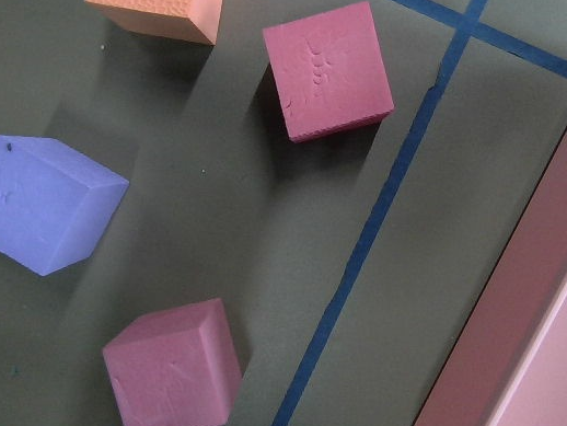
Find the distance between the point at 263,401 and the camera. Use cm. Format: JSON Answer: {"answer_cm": 35.4}
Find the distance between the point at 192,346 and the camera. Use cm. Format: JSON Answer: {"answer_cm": 29.4}
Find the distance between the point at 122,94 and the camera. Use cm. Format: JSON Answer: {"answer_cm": 34.0}
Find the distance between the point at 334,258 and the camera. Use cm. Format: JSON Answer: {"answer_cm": 33.9}
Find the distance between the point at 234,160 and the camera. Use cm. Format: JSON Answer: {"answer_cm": 33.8}
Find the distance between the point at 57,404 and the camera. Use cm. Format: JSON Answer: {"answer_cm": 36.7}
